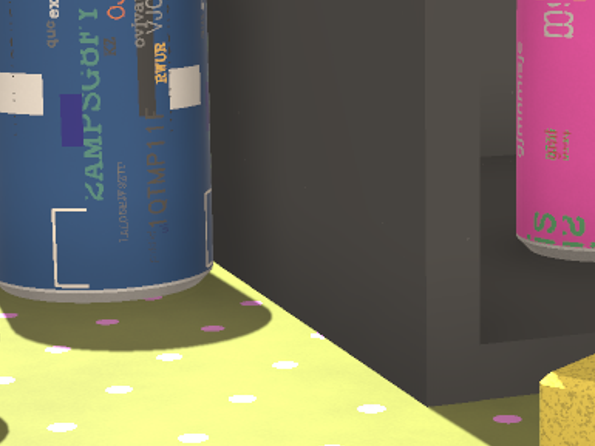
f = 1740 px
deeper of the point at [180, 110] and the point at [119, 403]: The point at [180, 110]
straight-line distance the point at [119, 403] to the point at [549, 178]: 16 centimetres
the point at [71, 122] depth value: 53 centimetres
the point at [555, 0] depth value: 51 centimetres
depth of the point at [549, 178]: 53 centimetres
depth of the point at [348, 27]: 46 centimetres
